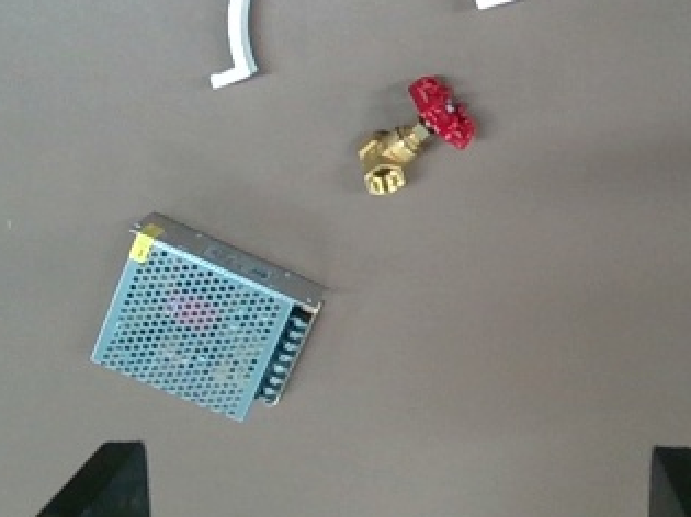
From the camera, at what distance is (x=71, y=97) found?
0.578 metres

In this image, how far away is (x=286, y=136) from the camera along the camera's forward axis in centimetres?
56.5

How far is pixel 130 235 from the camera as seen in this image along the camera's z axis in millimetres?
605

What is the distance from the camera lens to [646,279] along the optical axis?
0.561 metres

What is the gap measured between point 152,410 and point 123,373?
5.7 cm

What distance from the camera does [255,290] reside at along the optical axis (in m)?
0.568

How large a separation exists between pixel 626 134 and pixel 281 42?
230mm

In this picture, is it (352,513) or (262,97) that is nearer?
(262,97)

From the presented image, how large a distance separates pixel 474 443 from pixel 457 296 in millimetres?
114

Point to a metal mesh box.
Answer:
(202, 316)

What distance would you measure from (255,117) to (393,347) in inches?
7.29

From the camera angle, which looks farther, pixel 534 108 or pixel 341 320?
pixel 341 320

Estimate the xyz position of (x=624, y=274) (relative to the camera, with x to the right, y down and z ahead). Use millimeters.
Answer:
(188, 11, 562)

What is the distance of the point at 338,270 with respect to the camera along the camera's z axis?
592 mm

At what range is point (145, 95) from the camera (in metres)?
0.570

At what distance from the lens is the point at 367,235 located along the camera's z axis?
58.0 cm

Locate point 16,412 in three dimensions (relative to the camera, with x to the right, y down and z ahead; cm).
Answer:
(-23.7, 11.0, 66.5)
